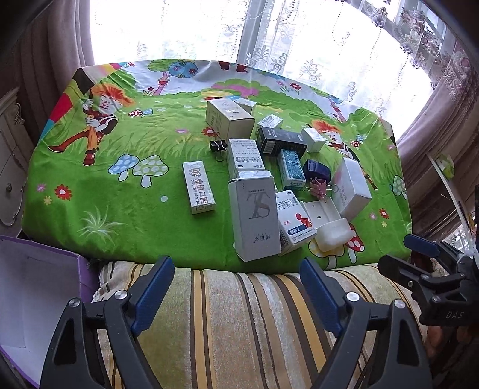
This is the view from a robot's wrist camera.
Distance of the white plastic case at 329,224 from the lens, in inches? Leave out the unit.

9.0

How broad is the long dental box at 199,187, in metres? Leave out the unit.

0.030

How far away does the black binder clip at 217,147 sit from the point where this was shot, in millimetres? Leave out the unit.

286

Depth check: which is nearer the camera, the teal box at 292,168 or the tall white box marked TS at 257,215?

tall white box marked TS

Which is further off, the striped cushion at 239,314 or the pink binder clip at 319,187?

pink binder clip

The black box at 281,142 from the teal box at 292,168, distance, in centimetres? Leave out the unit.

5.4

